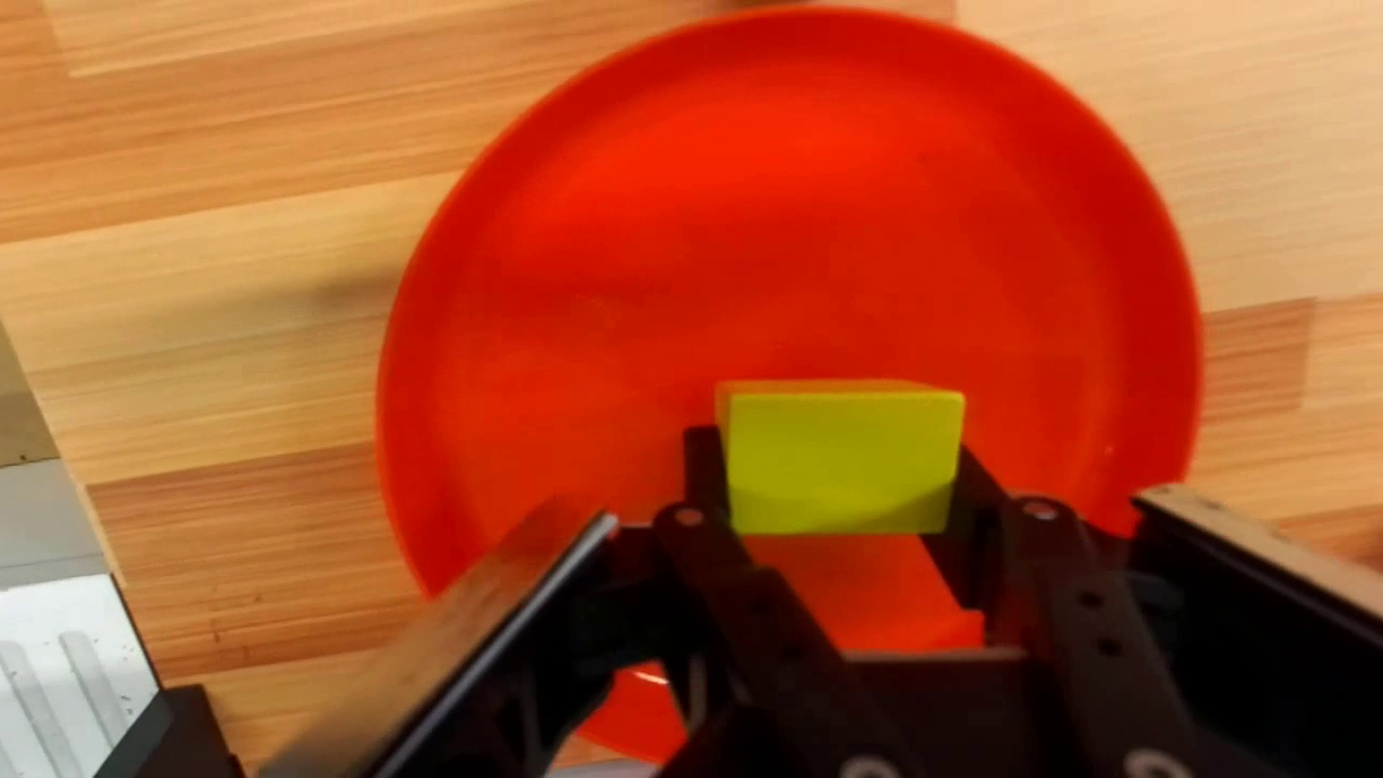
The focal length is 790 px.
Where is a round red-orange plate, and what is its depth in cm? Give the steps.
Location: (808, 198)
Opposite edges: (390, 321), (1180, 249)
Size in the image = √((1180 − 390)² + (321 − 249)²) = 793 px
Physical size ≈ 17.0 cm
Depth = focal length × physical size / size in the image = 790 × 17.0 / 793 = 16.9 cm
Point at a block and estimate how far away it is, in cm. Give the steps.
Location: (843, 446)
Opposite edges: (726, 457), (957, 457)
Size in the image = 957 − 726 = 231 px
Physical size ≈ 4.2 cm
Depth = focal length × physical size / size in the image = 790 × 4.2 / 231 = 14.4 cm
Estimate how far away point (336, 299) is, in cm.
18.9
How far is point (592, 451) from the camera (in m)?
0.201
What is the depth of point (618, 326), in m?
0.191
